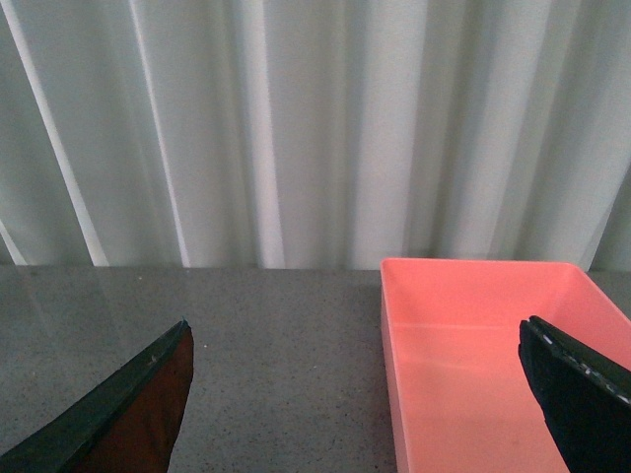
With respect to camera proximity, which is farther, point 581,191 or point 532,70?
point 581,191

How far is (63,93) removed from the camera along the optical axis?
1.763ft

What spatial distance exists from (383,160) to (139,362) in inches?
20.86

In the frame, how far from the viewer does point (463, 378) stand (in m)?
0.46

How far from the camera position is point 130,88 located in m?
0.57

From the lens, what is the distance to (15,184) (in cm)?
63.1

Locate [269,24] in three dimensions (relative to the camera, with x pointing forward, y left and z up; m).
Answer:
(0.489, 0.058, 0.273)

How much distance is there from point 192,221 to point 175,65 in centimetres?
23.5

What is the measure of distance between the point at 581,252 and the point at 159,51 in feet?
2.26

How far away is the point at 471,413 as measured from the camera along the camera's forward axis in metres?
0.42

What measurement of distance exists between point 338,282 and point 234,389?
253 mm

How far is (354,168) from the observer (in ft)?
1.95

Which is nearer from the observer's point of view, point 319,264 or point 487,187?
point 487,187

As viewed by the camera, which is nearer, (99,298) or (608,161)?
(608,161)

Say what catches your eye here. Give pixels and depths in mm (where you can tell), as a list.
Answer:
- desktop (257, 336): 528 mm
- pink bin (473, 264)

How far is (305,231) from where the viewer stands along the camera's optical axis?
25.58 inches

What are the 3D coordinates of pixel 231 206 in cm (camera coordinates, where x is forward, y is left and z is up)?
(66.6, 14.3, 5.9)

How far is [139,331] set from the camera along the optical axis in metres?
0.54
